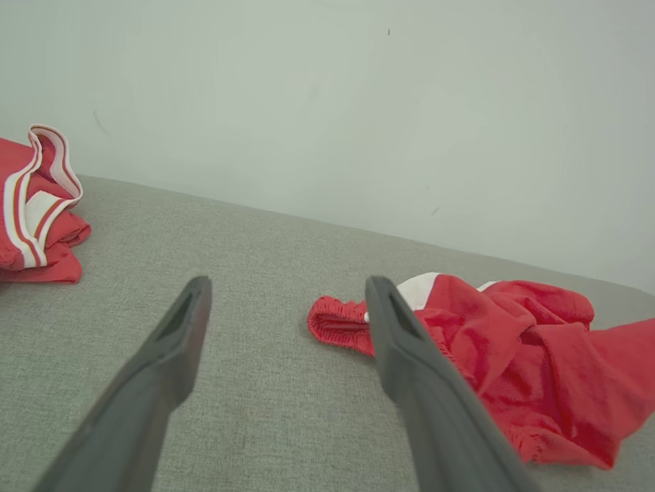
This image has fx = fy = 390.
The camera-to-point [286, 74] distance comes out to 56 centimetres.
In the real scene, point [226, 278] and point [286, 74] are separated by 37 centimetres, point to point.
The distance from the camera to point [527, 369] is 28 centimetres.
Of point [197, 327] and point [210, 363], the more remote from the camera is point [210, 363].
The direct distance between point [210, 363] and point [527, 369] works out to 21 centimetres.
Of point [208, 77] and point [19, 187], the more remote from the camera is point [208, 77].
